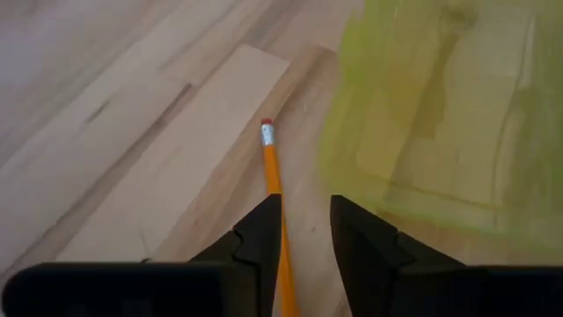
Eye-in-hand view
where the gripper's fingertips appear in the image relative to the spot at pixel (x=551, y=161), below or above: below
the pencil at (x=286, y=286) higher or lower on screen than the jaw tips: lower
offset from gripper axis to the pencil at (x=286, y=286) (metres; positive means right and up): -0.009, -0.049
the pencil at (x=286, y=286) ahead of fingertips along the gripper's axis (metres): 0.013
